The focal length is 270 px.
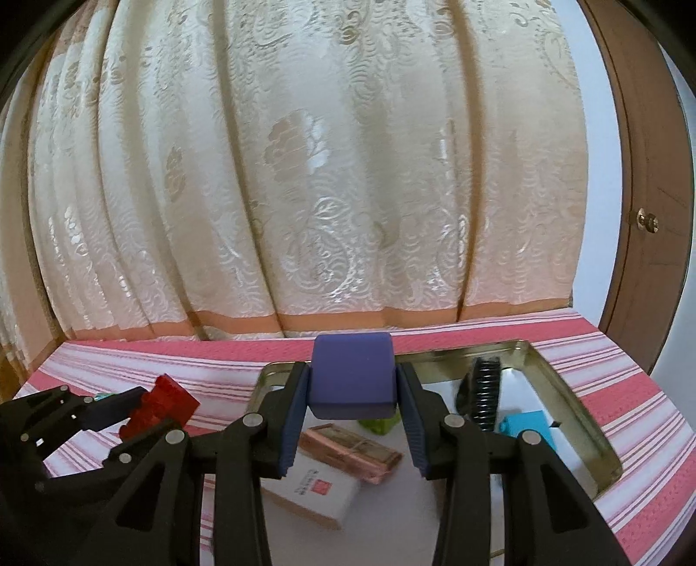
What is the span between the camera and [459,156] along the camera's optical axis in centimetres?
27.8

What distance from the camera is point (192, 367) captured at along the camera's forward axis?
1.069ft

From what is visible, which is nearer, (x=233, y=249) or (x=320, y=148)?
(x=320, y=148)

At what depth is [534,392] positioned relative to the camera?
0.746 feet

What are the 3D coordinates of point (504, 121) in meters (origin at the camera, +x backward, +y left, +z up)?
(-0.236, -0.190, 0.221)

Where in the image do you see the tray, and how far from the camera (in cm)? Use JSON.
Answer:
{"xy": [566, 392], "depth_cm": 17.7}

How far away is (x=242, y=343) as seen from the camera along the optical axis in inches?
14.85

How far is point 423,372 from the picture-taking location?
0.27m

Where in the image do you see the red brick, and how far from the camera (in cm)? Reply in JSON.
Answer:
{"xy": [163, 403], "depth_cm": 12.9}

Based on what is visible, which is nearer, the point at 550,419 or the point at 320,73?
the point at 550,419

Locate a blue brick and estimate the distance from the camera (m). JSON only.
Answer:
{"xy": [528, 420], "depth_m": 0.169}

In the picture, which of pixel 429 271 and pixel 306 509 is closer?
pixel 306 509

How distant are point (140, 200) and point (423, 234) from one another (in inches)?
15.95

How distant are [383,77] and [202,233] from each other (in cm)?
31.3

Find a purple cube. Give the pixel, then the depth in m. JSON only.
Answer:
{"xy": [353, 377], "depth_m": 0.113}

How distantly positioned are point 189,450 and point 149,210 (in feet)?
1.28

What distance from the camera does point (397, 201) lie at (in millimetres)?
321

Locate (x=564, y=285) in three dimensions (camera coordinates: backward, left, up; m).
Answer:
(-0.371, -0.388, 0.026)

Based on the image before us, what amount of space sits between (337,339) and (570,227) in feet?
1.40

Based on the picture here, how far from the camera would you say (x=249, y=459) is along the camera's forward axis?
6.1 centimetres

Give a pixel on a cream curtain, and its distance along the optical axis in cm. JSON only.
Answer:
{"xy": [326, 174], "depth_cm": 28.6}

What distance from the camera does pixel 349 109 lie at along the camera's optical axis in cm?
25.0

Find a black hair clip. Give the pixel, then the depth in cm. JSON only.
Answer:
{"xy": [483, 388], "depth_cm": 20.0}
